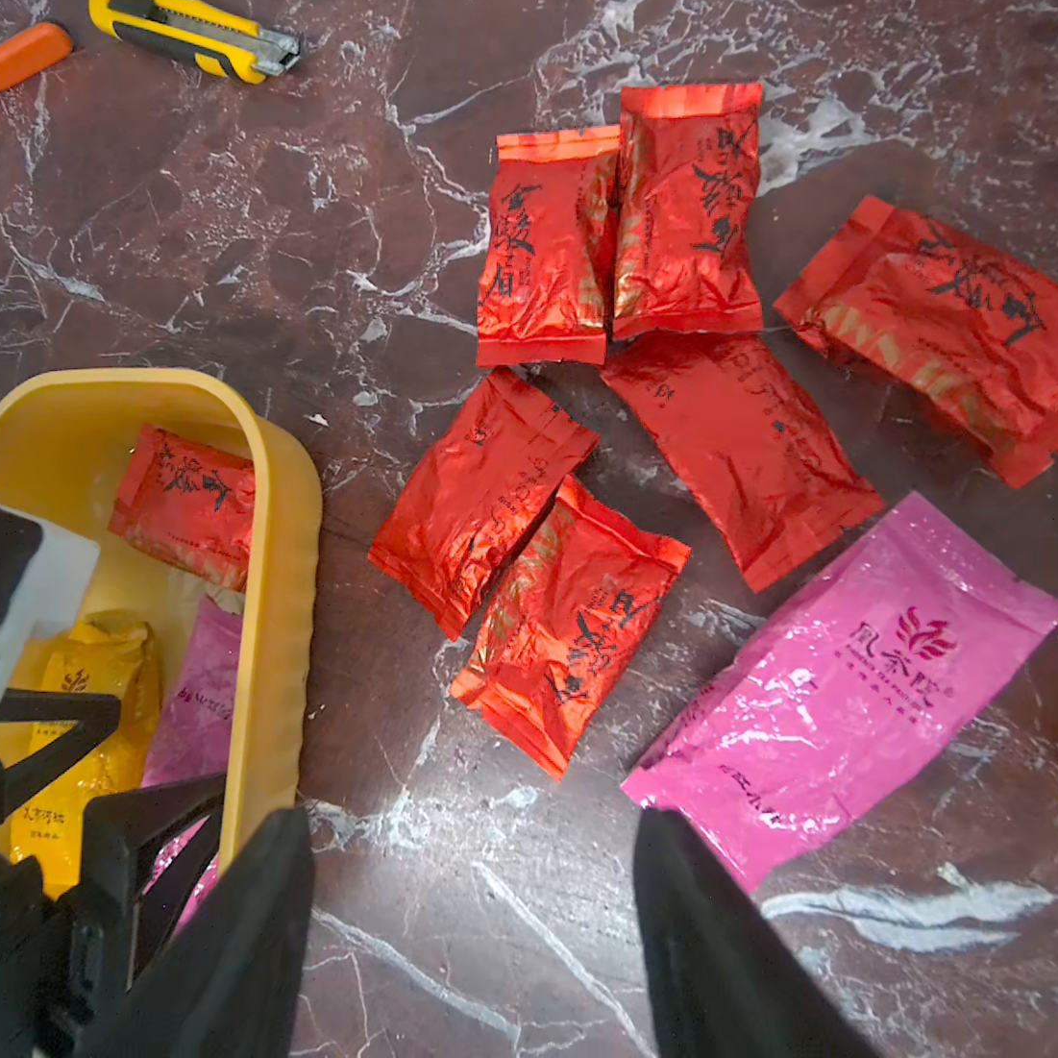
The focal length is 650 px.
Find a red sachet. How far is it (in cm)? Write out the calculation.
Location: (1020, 363)
Edges: (928, 397), (1022, 263)
Span in the image = √((1022 − 928)² + (397 − 263)²) = 164 px
Physical span ≈ 5.2 cm
Depth = focal length × physical span ÷ span in the image = 650 × 5.2 ÷ 164 = 20.6 cm
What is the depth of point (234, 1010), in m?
0.07
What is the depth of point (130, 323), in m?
0.37
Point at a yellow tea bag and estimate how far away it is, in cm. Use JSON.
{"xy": [104, 652], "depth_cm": 31.2}
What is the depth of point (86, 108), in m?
0.40
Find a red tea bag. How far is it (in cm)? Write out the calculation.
Location: (591, 575)
Edges: (500, 732), (626, 519)
Span in the image = √((626 − 500)² + (732 − 519)²) = 247 px
Physical span ≈ 9.3 cm
Depth = focal length × physical span ÷ span in the image = 650 × 9.3 ÷ 247 = 24.5 cm
